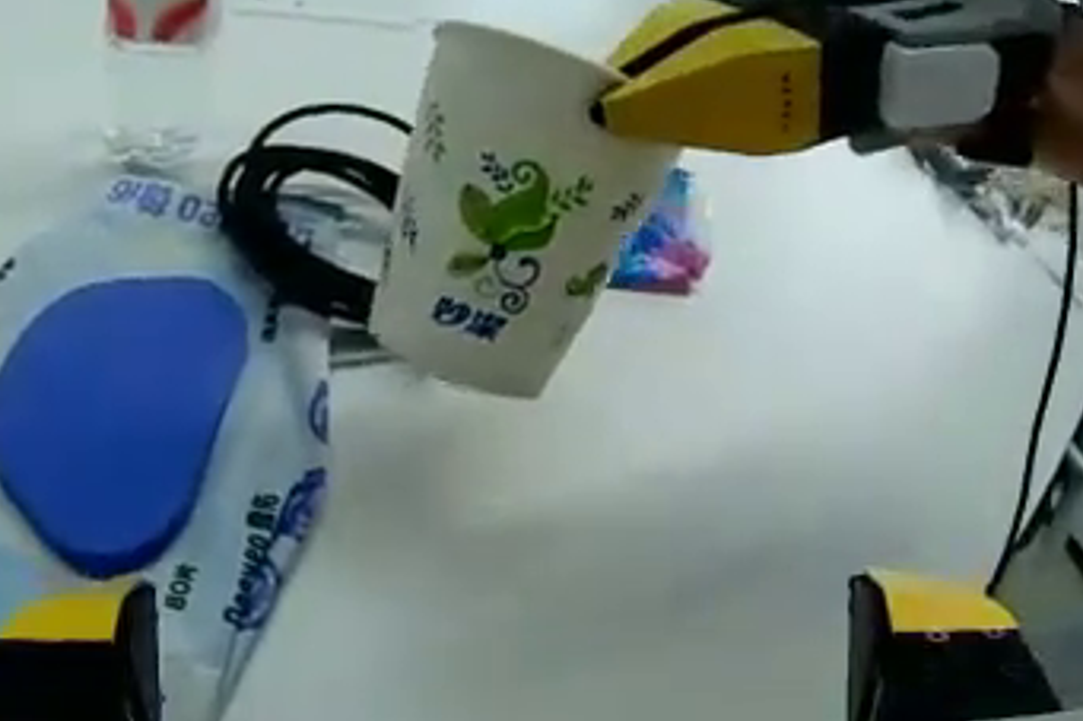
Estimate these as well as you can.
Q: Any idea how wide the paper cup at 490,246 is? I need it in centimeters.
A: 5.7 centimeters, roughly.
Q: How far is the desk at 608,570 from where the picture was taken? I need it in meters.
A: The desk at 608,570 sits about 0.204 meters away.
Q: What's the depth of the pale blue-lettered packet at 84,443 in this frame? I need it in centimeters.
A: Roughly 16.1 centimeters.
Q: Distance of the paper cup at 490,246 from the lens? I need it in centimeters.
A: Estimated at 15.6 centimeters.
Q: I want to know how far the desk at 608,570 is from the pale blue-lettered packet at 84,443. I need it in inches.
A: It comes to 6.5 inches.
